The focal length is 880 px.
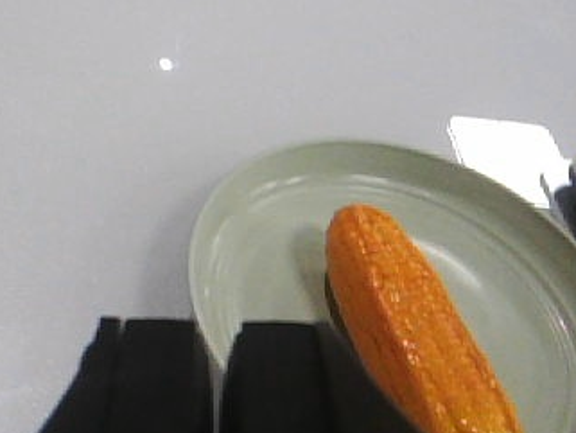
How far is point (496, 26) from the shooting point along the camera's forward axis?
0.632 meters

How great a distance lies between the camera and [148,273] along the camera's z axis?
392 millimetres

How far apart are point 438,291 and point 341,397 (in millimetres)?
281

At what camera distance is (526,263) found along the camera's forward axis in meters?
0.441

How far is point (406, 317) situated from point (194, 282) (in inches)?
3.40

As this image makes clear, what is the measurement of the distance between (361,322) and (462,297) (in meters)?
0.074

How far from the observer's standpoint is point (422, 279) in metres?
0.373

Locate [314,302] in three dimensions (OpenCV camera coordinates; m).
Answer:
(0.012, 0.038, 0.398)

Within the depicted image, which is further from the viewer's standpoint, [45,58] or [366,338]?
[45,58]

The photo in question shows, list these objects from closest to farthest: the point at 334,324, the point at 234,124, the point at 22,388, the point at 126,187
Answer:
the point at 22,388 < the point at 334,324 < the point at 126,187 < the point at 234,124

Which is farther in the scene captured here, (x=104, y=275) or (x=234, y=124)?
(x=234, y=124)

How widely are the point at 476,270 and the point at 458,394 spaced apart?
112 millimetres

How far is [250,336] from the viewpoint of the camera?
4.23 inches

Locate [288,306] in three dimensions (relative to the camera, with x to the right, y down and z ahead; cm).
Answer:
(0.0, 4.0, 39.2)

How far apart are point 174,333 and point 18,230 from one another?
0.303 m

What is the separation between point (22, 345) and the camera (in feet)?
1.153

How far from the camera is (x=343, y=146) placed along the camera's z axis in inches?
17.53

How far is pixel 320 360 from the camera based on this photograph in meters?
0.104

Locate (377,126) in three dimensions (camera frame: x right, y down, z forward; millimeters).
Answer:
(52, -52, 514)

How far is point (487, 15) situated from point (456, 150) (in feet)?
0.557

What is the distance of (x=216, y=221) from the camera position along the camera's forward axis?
394mm

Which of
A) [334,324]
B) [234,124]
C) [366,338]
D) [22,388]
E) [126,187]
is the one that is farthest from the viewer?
[234,124]

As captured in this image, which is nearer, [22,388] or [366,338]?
[22,388]
